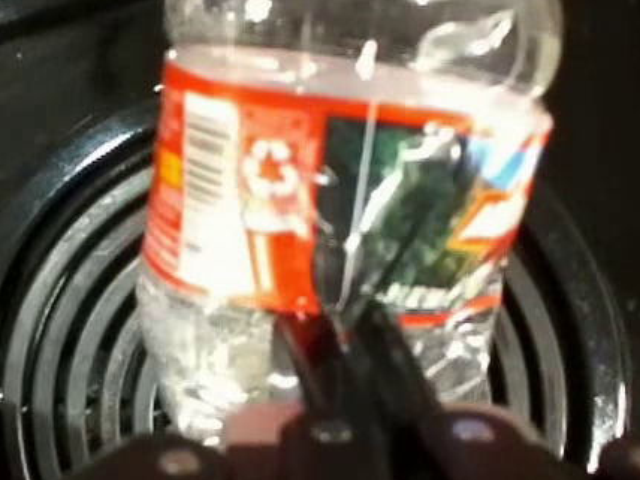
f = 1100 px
Is distance camera to the red label at [232, 178] smaller than 0.27 m? True or false?
=> true
Which is further off, pixel [266, 456] or pixel [624, 26]? Answer in a sentence.
=> As for pixel [266, 456] and pixel [624, 26], the farther away is pixel [624, 26].
So how far away from us is pixel [519, 453] in this picture? Use metres. Answer in a sentence.
=> The distance between the lens and pixel [519, 453] is 0.130 m.
